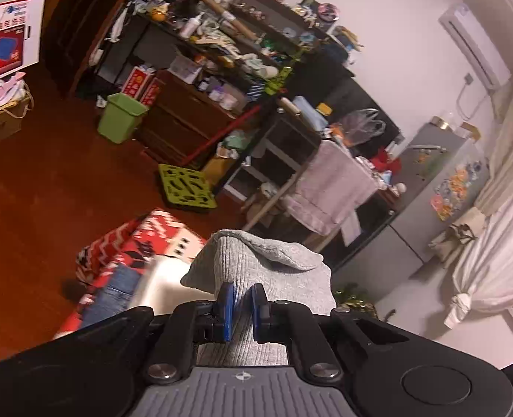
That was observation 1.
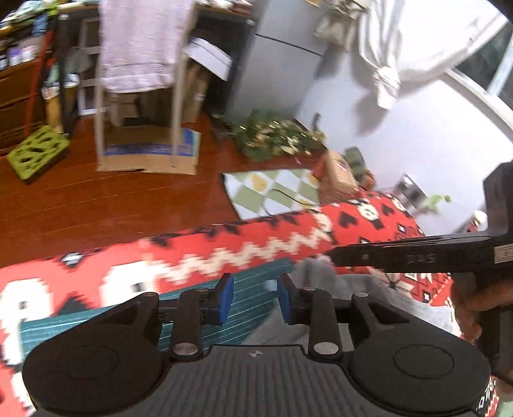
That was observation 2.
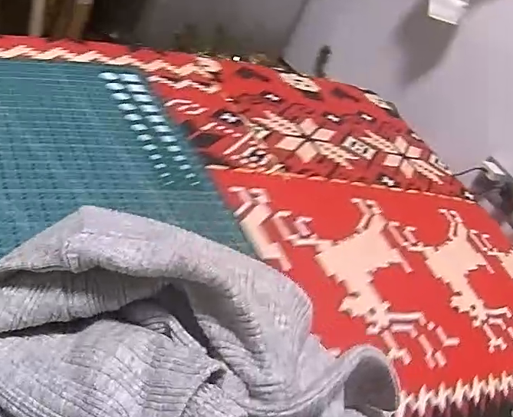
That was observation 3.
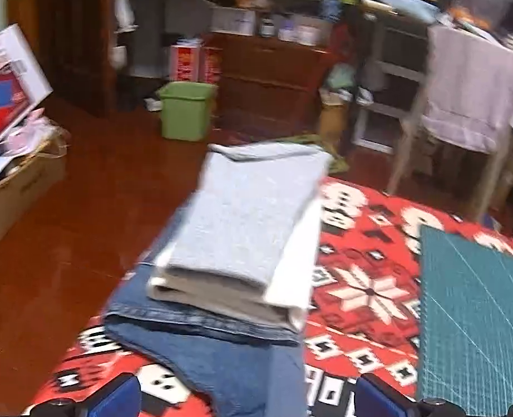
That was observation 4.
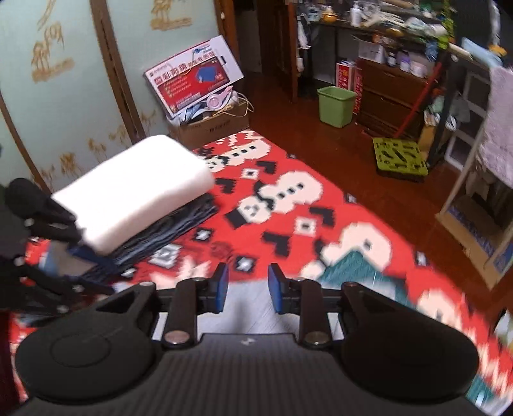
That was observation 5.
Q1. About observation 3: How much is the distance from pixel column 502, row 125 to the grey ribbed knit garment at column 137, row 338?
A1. 1.40 meters.

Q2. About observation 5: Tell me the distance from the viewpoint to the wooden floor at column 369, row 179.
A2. 1.09 meters.

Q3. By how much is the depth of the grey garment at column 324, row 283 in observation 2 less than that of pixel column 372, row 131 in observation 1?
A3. 1.41 meters.

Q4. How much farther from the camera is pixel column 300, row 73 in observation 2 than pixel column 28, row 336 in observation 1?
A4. 0.76 meters.

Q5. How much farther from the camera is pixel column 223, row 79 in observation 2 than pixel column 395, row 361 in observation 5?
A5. 1.12 meters.

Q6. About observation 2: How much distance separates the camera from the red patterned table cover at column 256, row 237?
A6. 0.27 meters.

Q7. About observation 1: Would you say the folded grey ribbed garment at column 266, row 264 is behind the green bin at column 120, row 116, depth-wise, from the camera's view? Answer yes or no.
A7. No.

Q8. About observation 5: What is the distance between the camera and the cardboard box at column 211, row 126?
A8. 1.34 meters.

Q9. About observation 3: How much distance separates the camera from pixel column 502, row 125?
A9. 1.36 meters.

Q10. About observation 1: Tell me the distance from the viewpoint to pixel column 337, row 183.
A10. 1.16 meters.

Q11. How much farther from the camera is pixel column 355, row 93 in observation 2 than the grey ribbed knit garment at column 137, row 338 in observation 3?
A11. 1.03 meters.

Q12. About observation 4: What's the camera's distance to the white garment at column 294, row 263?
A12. 0.39 meters.

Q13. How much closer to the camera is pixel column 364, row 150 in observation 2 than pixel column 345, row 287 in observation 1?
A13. 0.40 meters.

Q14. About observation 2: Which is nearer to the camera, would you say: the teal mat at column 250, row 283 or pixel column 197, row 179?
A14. The teal mat at column 250, row 283.

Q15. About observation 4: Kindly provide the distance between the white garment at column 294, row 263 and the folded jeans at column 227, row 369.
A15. 0.12 meters.

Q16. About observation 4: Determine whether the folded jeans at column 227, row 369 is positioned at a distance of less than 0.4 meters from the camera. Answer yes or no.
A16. Yes.

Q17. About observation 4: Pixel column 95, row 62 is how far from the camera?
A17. 1.98 meters.

